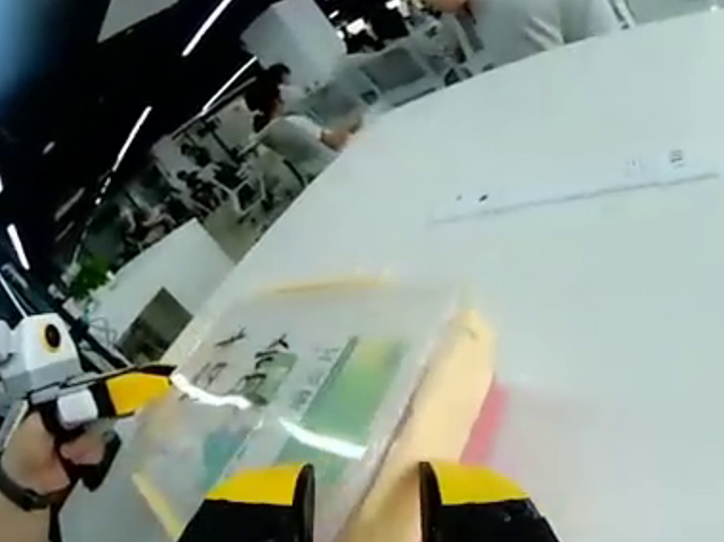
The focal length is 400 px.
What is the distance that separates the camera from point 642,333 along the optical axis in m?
0.186

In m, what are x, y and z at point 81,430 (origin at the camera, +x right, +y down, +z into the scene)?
(-0.246, 0.137, 0.269)

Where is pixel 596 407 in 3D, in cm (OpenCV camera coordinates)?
(12.2, 7.0, 17.5)

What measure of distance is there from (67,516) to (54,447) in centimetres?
32.6

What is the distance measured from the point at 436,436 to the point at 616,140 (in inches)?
14.21

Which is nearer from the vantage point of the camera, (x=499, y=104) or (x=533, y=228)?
(x=533, y=228)

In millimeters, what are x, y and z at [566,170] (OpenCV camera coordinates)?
(198, -99, 348)

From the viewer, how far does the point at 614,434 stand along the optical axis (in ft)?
0.518

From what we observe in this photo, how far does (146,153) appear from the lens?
465.1 cm

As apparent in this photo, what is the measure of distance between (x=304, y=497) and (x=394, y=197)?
487 millimetres

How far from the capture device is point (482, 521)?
0.239 feet

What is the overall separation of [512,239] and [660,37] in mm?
546

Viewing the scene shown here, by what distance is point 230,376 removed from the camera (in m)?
0.223

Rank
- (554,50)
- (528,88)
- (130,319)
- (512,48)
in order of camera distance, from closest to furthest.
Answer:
(528,88)
(554,50)
(512,48)
(130,319)

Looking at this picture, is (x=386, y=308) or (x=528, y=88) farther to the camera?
(x=528, y=88)

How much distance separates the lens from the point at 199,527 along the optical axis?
0.219ft

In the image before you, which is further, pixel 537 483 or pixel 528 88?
pixel 528 88

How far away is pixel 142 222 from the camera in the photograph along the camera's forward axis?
15.603 feet

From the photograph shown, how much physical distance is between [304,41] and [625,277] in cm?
522.4

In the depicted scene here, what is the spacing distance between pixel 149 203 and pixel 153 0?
9.019ft

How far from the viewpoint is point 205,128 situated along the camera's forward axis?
4.607 metres

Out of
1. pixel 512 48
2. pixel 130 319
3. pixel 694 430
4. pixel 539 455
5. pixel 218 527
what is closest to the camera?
pixel 218 527

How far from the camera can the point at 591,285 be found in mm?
236
